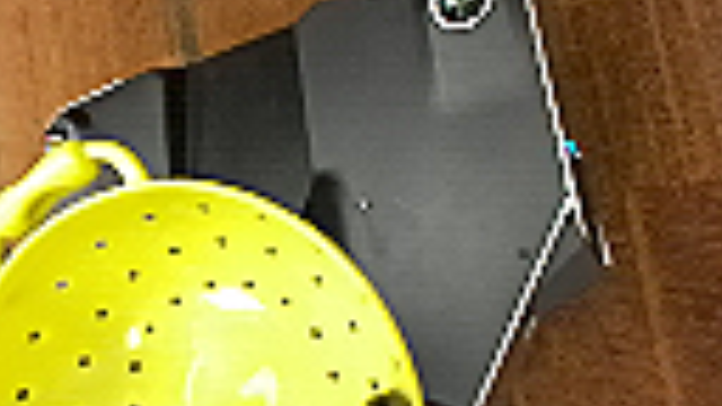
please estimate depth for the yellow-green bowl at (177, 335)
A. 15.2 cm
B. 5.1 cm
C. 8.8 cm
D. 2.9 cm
A

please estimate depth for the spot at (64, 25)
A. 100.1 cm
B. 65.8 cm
A

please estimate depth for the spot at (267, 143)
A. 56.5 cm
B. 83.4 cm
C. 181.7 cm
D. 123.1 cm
A

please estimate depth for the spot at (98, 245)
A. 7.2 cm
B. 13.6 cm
B

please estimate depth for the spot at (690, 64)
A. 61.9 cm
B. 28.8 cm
A

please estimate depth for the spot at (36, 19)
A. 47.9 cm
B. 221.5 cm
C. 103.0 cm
C

